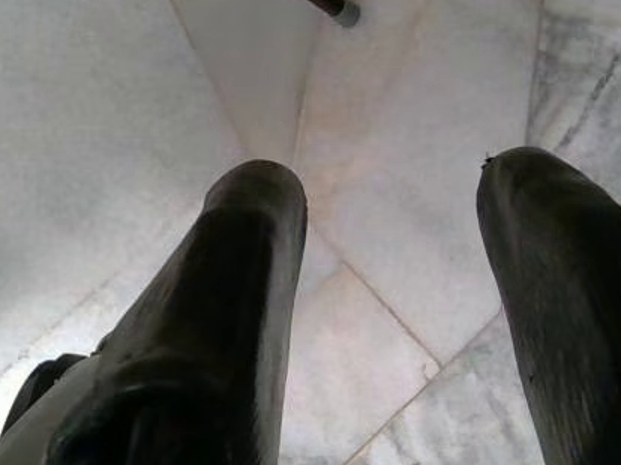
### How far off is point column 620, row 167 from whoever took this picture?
It's 26.0 in away.

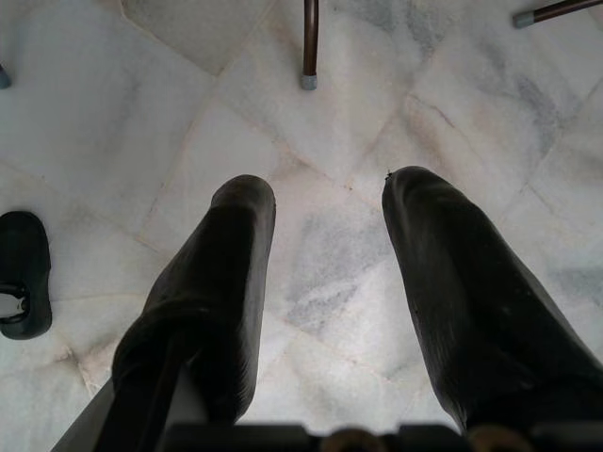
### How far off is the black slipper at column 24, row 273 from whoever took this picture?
It's 22.6 in away.

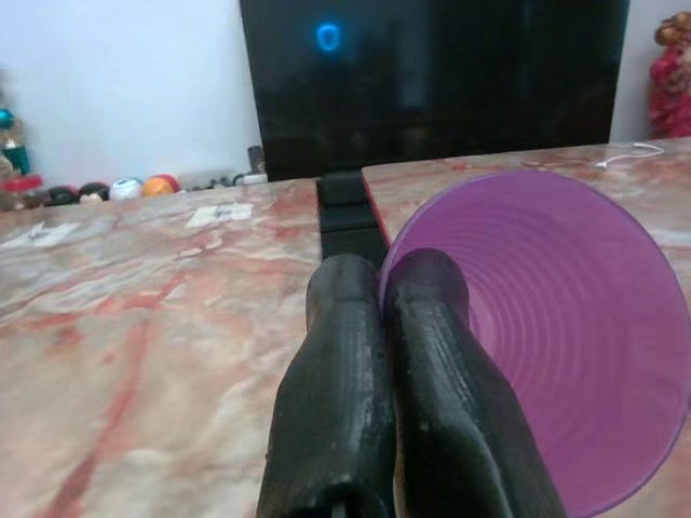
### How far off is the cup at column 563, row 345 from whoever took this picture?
It's 5.1 in away.

